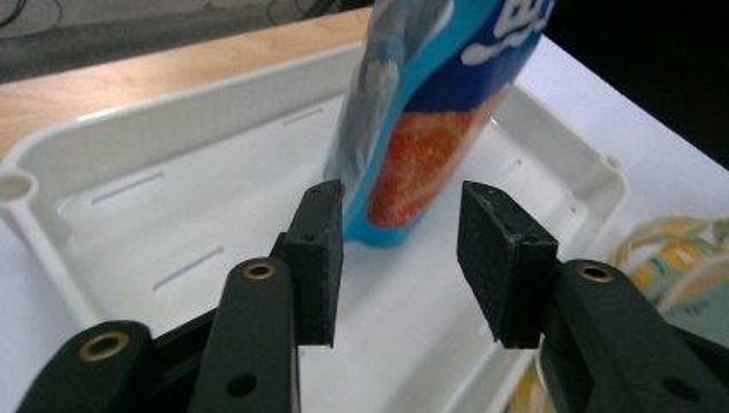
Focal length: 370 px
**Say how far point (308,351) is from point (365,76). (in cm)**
It comes to 12.2 cm.

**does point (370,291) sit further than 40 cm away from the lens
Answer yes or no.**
No

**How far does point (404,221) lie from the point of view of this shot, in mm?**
193 mm or so.

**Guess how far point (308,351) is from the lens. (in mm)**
I'd say 170 mm.

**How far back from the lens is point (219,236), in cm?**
Depth: 18.7 cm.

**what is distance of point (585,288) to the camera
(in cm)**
6.5 cm or so.

